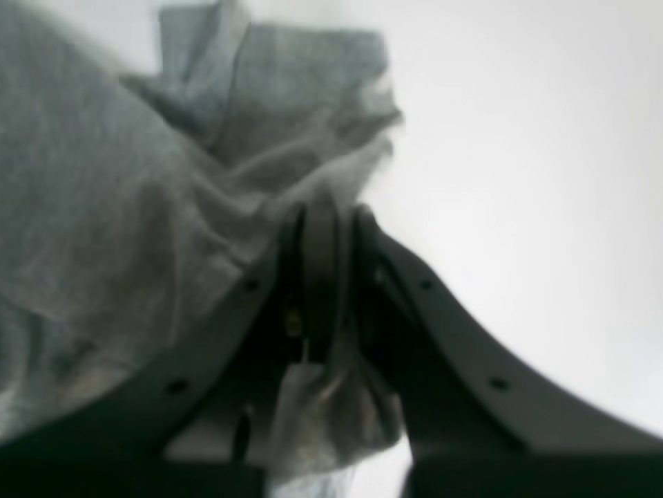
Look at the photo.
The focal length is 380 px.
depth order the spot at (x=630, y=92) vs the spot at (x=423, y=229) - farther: spot at (x=630, y=92)
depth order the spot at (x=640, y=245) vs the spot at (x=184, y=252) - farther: spot at (x=640, y=245)
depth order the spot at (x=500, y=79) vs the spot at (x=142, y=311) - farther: spot at (x=500, y=79)
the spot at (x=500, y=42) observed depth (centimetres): 25.5
